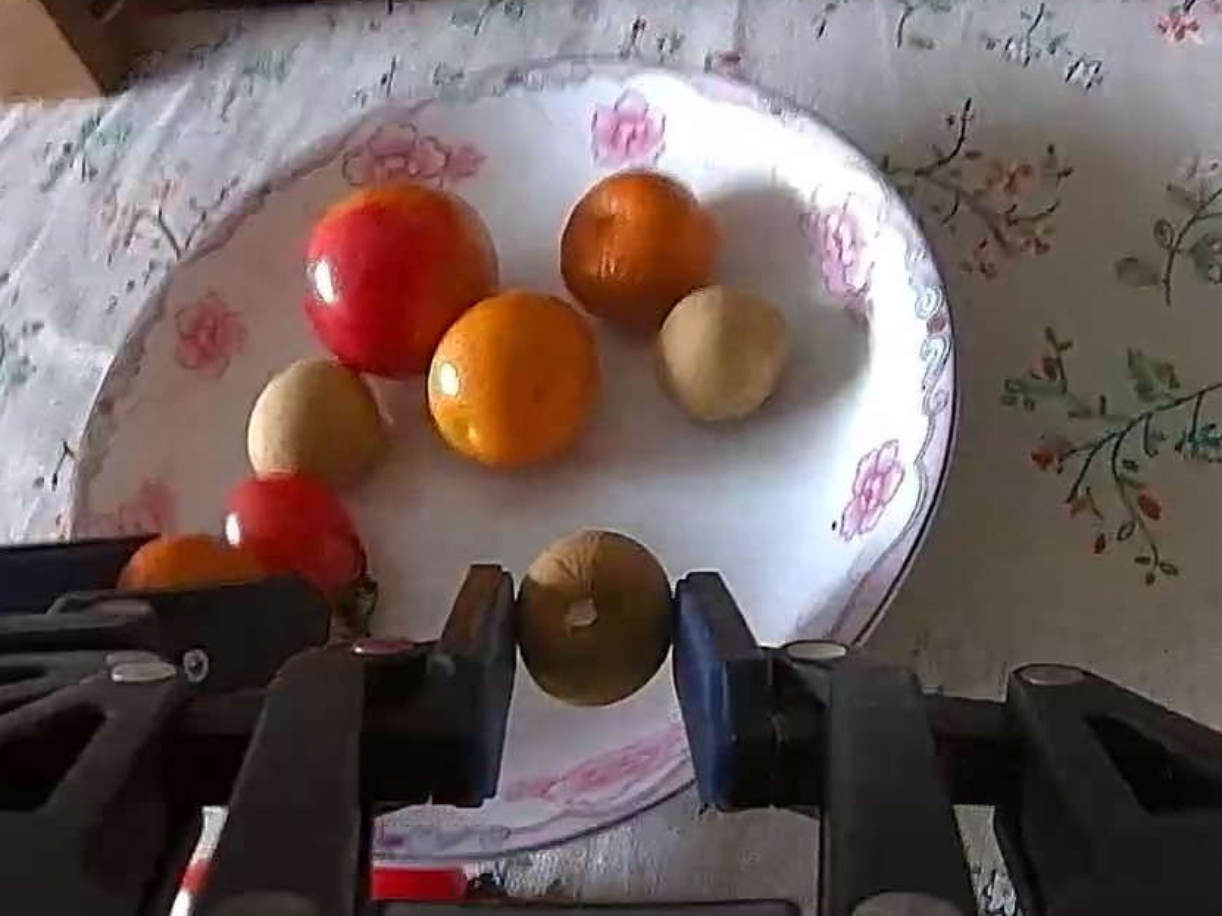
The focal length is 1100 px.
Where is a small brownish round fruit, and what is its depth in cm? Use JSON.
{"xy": [316, 419], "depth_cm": 22.1}
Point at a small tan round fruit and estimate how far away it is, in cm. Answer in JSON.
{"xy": [593, 597], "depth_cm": 13.5}
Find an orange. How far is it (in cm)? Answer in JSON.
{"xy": [512, 378], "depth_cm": 20.8}
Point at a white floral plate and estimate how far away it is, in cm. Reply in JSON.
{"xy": [806, 505], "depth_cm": 19.8}
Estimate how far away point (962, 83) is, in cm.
26.6
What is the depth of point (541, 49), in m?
0.325
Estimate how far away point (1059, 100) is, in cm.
25.2
